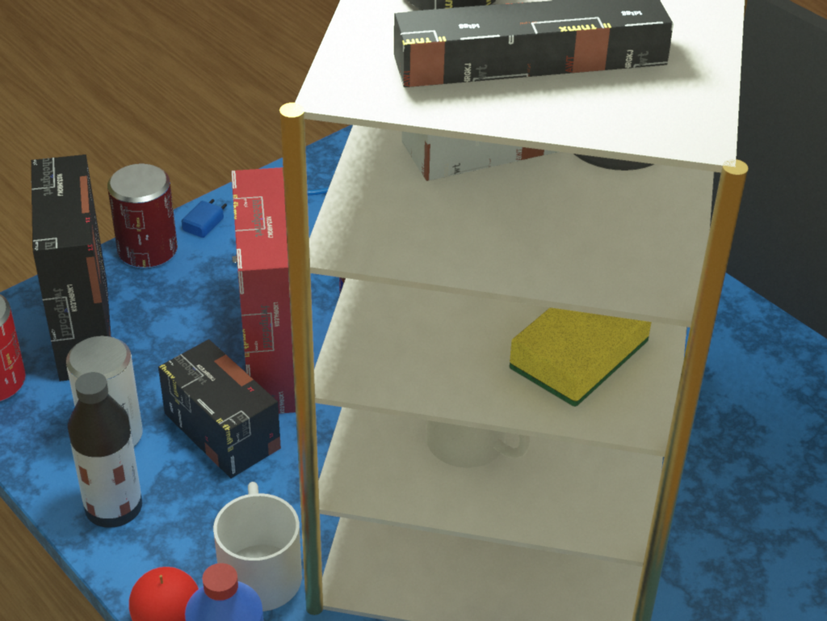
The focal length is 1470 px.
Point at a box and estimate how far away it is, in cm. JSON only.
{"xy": [264, 280], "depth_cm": 149.3}
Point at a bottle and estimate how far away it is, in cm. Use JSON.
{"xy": [103, 454], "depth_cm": 143.2}
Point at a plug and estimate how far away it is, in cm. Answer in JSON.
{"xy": [203, 218], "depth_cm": 184.4}
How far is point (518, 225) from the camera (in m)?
1.180
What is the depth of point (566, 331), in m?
1.251
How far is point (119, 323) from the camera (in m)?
1.730
